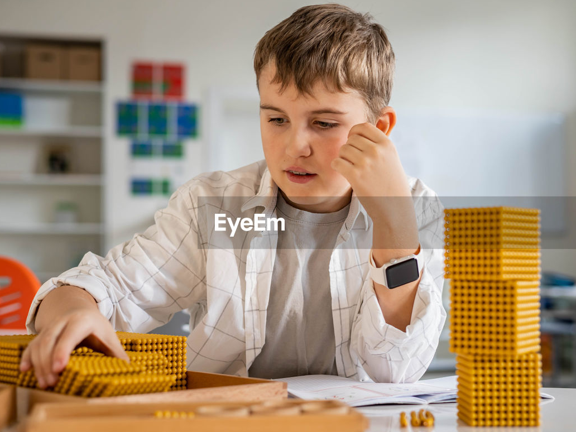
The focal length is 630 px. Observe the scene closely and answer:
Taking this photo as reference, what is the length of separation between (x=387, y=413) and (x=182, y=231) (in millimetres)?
610

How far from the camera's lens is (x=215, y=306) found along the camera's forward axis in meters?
1.18

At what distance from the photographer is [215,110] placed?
4920mm

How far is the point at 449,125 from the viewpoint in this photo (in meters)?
5.15

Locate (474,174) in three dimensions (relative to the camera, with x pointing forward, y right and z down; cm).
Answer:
(517, 154, -34)

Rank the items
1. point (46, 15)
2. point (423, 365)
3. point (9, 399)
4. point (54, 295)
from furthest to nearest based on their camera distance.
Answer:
1. point (46, 15)
2. point (423, 365)
3. point (54, 295)
4. point (9, 399)

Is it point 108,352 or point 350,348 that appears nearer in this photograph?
point 108,352

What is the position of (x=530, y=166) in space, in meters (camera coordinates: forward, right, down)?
(5.30, 2.06, -0.42)

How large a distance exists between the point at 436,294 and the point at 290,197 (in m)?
0.39

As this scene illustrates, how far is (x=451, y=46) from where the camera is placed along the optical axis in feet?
17.3

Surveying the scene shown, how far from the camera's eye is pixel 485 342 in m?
0.68

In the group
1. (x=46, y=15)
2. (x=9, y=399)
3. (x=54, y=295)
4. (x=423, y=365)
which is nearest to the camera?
(x=9, y=399)

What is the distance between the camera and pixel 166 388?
2.37 feet

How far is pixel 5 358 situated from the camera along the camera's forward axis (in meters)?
0.73

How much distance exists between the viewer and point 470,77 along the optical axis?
529cm

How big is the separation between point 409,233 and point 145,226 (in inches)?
162

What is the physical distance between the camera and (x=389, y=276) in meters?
0.89

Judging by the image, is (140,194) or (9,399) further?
(140,194)

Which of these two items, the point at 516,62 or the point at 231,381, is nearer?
the point at 231,381

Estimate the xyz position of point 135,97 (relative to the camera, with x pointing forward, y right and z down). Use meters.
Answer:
(4.80, -1.15, -0.89)

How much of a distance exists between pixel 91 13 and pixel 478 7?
3.16 m

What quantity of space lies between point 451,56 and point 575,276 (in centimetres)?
219

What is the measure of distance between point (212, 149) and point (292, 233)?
3.70 meters
